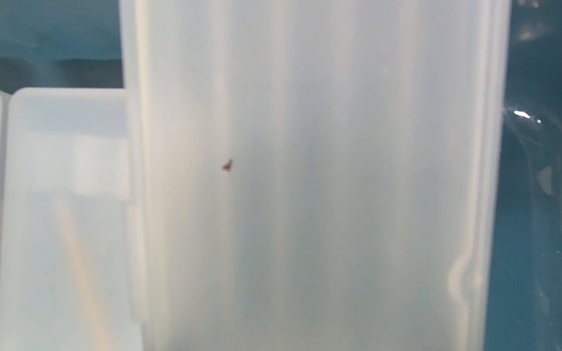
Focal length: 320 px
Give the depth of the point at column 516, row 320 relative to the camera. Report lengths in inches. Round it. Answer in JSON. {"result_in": 5}
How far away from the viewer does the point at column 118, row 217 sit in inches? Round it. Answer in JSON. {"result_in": 5}
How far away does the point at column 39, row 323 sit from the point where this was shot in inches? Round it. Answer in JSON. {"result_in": 5}
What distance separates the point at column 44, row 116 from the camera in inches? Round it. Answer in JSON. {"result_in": 5}
